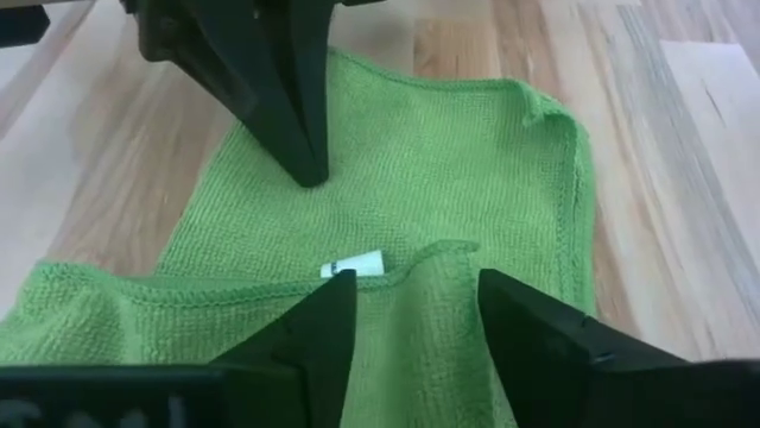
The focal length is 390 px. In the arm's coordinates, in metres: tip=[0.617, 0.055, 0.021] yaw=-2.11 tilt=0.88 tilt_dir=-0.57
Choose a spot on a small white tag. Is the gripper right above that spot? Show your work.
Small white tag: at (365, 263)
Spot straight below the gripper: (415, 292)
Error right in the image ≈ -0.016 m
Error up in the image ≈ 0.016 m
Image right, in the arm's axes = (cos(yaw), sin(yaw)) = (cos(-2.11), sin(-2.11)) = (-0.513, -0.858)
Image up, in the arm's axes = (-sin(yaw), cos(yaw)) = (0.858, -0.513)
Move = error right × image right + error up × image up = -0.016 × (-0.513, -0.858) + 0.016 × (0.858, -0.513) = (0.022, 0.006) m
Target = tip + move = (0.617, 0.055) + (0.022, 0.006) = (0.639, 0.061) m
Distance to move = √(0.022² + 0.006²) = 0.023 m
Lined up (within 0.02 m)? 0.023 ≥ 0.02, so no
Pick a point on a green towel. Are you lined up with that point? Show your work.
Green towel: at (457, 190)
Spot straight below the gripper: (415, 292)
Error right in the image ≈ 0.021 m
Error up in the image ≈ 0.050 m
Image right, in the arm's axes = (cos(yaw), sin(yaw)) = (cos(-2.11), sin(-2.11)) = (-0.513, -0.858)
Image up, in the arm's axes = (-sin(yaw), cos(yaw)) = (0.858, -0.513)
Move = error right × image right + error up × image up = 0.021 × (-0.513, -0.858) + 0.050 × (0.858, -0.513) = (0.032, -0.044) m
Target = tip + move = (0.617, 0.055) + (0.032, -0.044) = (0.649, 0.011) m
Distance to move = √(0.032² + (-0.044)²) = 0.054 m
Lined up (within 0.02 m)? 0.054 ≥ 0.02, so no
